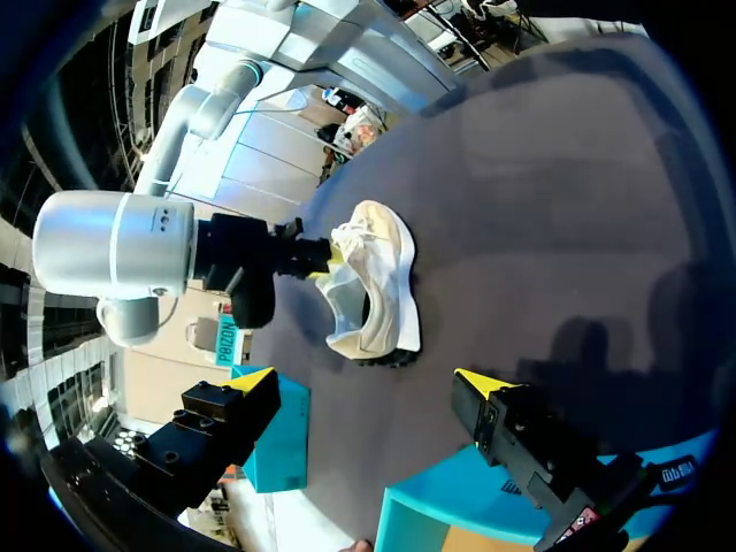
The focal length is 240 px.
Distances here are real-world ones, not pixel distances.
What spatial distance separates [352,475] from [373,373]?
224 millimetres

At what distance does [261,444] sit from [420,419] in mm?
382

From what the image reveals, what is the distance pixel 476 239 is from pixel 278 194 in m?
2.539

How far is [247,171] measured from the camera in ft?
7.135

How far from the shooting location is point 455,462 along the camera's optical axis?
18.4 centimetres

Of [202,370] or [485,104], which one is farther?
[202,370]

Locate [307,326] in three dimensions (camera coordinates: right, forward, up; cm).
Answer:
(-15.4, 62.1, -11.6)

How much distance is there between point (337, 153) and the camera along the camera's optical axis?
8.455 feet

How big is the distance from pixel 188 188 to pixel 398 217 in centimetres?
209.4

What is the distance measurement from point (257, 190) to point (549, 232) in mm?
2525

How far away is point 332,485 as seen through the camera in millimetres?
388

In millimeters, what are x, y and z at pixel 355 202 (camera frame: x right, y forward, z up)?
(-25, 572, 193)

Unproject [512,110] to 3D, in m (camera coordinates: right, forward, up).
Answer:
(0.238, 0.269, 0.279)

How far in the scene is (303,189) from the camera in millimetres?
2607

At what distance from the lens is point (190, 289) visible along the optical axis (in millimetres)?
1896

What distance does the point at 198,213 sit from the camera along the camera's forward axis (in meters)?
1.827

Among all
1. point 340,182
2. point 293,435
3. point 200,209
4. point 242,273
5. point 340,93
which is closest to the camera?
point 242,273

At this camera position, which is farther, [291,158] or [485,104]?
[291,158]

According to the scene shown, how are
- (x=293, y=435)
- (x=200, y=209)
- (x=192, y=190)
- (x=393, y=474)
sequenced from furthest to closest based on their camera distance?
1. (x=200, y=209)
2. (x=192, y=190)
3. (x=293, y=435)
4. (x=393, y=474)

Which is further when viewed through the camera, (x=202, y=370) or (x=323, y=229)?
(x=202, y=370)

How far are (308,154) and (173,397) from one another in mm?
3192

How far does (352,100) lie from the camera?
211.1cm

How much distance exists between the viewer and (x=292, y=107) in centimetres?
242.3
